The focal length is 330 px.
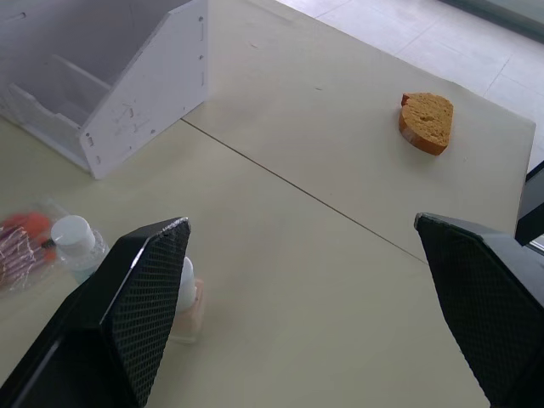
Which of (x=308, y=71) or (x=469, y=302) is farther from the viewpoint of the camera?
(x=308, y=71)

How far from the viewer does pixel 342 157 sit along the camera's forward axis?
1.439ft

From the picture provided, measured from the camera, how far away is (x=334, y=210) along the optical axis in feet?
1.280

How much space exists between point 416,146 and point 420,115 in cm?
4.8

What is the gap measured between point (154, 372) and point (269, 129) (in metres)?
0.399

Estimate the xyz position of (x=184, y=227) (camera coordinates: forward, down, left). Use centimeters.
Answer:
(9.9, 0.8, 2.6)

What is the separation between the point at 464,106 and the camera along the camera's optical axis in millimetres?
553

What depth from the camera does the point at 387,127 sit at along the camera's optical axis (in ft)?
1.598

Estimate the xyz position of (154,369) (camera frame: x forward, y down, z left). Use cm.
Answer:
(7.2, 3.7, 2.6)

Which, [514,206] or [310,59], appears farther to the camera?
[310,59]

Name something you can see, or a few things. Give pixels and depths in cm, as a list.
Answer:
- bottles [76, 241]: 21.2 cm

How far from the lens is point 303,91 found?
1.660ft

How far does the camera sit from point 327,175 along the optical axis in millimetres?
417

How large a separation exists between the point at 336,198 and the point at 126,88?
25.4cm

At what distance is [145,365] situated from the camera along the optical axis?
6.8 centimetres

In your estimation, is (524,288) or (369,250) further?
(369,250)

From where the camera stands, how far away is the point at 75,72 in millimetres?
342
